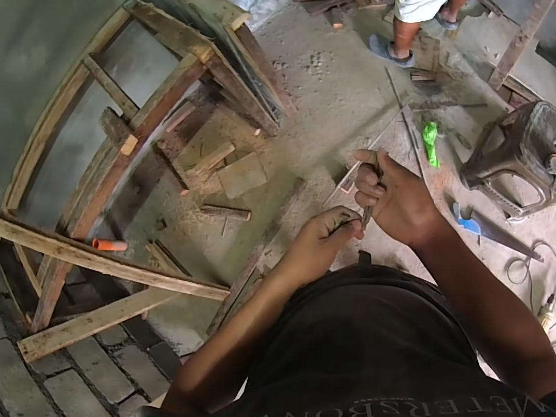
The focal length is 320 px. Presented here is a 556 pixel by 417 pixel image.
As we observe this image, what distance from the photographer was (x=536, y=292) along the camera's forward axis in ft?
3.480

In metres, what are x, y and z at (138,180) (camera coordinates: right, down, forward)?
(-0.772, -0.165, 1.629)

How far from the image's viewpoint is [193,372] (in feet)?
1.200

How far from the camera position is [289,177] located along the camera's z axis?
1455mm

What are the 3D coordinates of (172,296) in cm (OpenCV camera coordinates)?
(-54.0, 42.4, 149.0)

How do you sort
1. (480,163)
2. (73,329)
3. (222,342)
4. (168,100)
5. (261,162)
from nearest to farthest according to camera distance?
(222,342), (168,100), (73,329), (480,163), (261,162)

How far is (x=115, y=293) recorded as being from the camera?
147.6 centimetres

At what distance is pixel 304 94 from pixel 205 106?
53.0 centimetres

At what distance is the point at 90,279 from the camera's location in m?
1.552

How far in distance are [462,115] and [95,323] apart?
72.81 inches

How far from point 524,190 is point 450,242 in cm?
120.3

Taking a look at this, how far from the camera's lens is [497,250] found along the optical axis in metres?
1.167

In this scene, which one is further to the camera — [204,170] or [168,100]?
[204,170]

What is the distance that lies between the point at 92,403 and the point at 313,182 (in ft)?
4.318

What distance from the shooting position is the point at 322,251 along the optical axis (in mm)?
398

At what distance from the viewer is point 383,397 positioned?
0.220 m

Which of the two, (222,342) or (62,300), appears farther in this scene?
(62,300)

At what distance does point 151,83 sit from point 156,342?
123.2 centimetres

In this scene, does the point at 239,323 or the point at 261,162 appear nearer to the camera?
the point at 239,323

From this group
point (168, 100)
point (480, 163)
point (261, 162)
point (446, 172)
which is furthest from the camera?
point (261, 162)

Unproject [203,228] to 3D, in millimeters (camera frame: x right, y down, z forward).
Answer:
(-363, 92, 1526)

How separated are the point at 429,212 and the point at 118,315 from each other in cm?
126.2

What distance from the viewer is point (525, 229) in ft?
3.717
